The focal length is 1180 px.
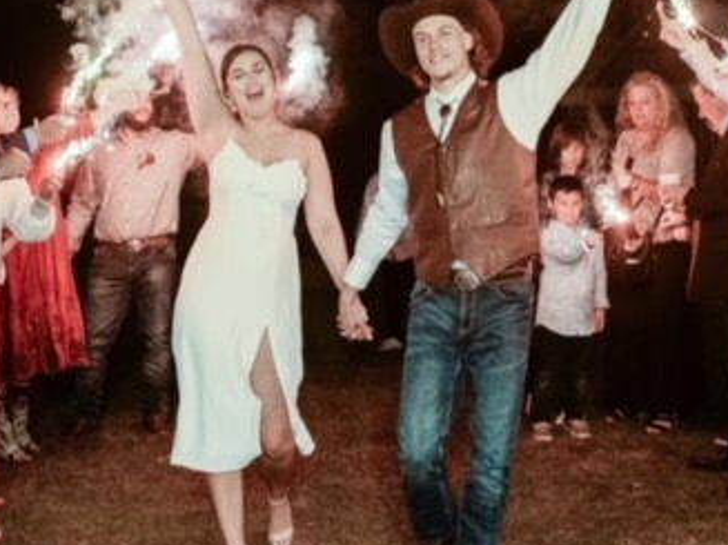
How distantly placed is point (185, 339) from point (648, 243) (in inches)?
181

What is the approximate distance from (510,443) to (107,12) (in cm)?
1049

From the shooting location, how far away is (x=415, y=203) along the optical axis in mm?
5241

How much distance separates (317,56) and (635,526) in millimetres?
14914

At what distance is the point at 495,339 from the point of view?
5.01 meters

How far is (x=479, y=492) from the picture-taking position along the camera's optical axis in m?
5.02

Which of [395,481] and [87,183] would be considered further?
[87,183]

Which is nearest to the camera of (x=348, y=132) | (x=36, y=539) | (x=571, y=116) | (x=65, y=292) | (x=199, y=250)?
(x=199, y=250)

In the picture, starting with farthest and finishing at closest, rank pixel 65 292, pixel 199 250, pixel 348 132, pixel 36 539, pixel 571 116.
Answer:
pixel 348 132 > pixel 571 116 > pixel 65 292 > pixel 36 539 > pixel 199 250

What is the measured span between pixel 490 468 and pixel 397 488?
8.22ft

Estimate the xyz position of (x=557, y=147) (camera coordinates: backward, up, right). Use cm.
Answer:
(-924, 98, 153)

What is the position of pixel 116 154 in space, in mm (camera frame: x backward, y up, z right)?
(-8838, 882, -1841)

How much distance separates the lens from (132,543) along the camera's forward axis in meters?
6.49

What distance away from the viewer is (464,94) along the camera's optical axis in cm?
513

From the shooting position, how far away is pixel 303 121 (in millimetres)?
24907

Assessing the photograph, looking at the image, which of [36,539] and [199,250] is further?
[36,539]

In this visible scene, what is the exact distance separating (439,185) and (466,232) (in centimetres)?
24

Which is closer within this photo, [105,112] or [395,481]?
[105,112]

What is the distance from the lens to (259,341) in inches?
219

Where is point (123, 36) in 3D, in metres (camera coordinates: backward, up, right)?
(-12.24, 2.45, -2.49)

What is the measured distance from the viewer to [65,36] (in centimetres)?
1791

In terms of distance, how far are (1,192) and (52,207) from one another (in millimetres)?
823

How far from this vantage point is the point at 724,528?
6.59 meters
